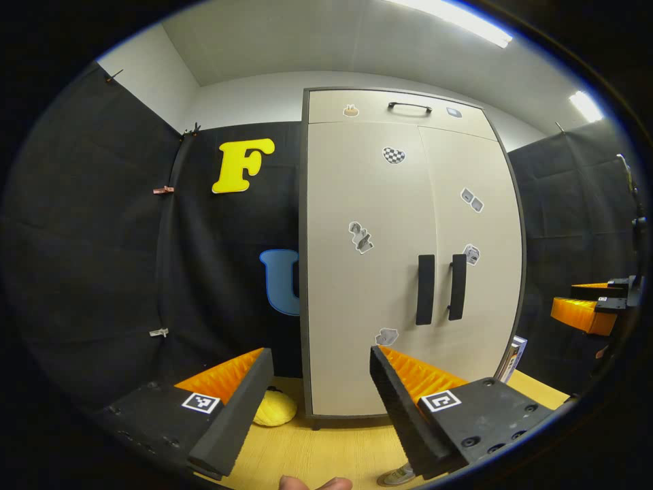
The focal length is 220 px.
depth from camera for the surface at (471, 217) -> Estimated at 40.2 cm.
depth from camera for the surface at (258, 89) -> Estimated at 103.3 cm.
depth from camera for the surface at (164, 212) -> Estimated at 79.3 cm.
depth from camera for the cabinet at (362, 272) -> Estimated at 41.9 cm.
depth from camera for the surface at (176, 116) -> Estimated at 84.8 cm.
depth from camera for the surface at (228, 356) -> Estimated at 80.7 cm.
